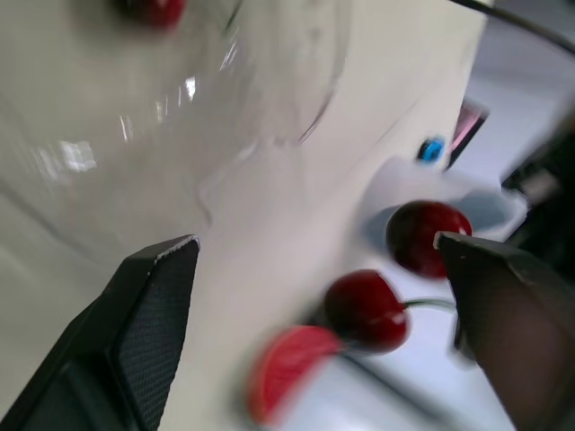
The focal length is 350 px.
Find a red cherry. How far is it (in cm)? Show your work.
Location: (414, 224)
Endpoints: (405, 268), (444, 204)
Span in the image = √((444 - 405)² + (268 - 204)²) = 75 px
Actual span ≈ 2.5 cm
Depth = focal length · actual span / span in the image = 350 · 2.5 / 75 = 11.7 cm
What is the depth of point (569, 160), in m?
0.122
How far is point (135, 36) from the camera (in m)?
0.158
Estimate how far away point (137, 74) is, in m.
0.166
